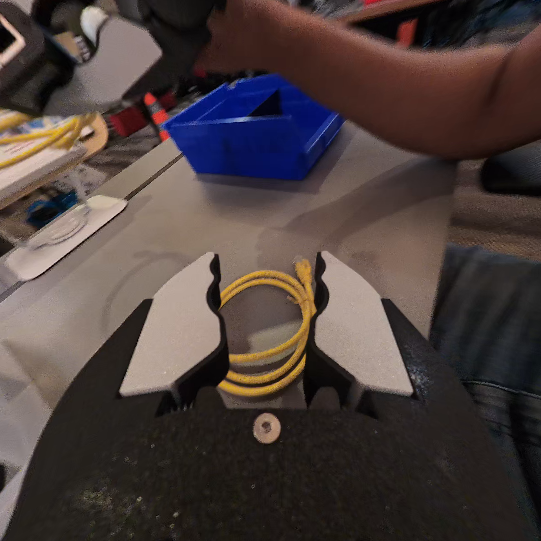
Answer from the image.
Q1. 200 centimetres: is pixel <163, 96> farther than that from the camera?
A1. Yep.

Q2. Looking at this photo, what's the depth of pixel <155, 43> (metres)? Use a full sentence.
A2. The depth of pixel <155, 43> is 0.141 metres.

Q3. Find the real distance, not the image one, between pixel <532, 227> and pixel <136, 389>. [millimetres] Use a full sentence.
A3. As the crow flies, pixel <532, 227> to pixel <136, 389> is 1478 millimetres.

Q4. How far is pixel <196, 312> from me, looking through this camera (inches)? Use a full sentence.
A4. Pixel <196, 312> lies at roughly 3.3 inches from the camera.

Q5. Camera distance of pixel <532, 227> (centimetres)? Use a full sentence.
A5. Along the camera's viewing axis, pixel <532, 227> is 96.5 centimetres out.

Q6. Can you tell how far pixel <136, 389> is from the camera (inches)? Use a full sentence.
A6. The depth of pixel <136, 389> is 2.4 inches.

